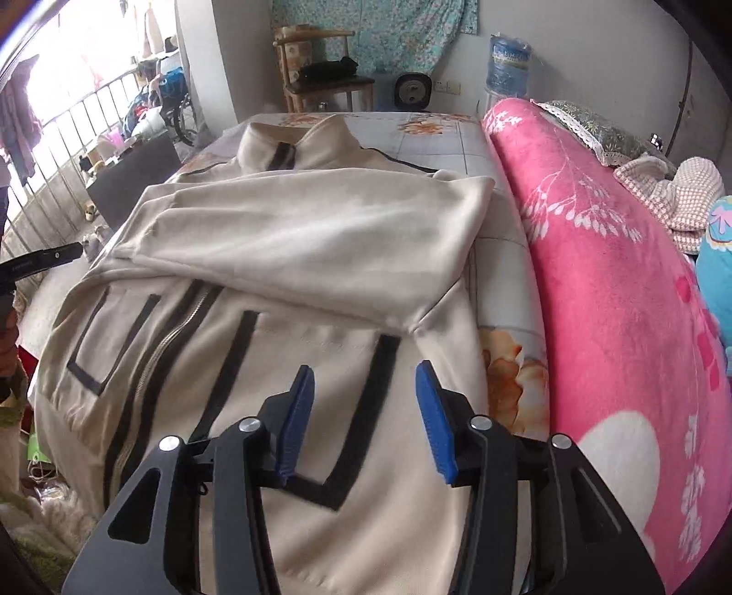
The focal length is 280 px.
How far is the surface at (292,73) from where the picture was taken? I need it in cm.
120.7cm.
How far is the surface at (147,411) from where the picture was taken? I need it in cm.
16.1cm.
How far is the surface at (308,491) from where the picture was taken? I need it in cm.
14.0cm.
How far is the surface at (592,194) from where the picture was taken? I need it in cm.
26.4cm.
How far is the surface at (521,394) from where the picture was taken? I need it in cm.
15.5cm.
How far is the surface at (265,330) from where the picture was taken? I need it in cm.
20.8cm.
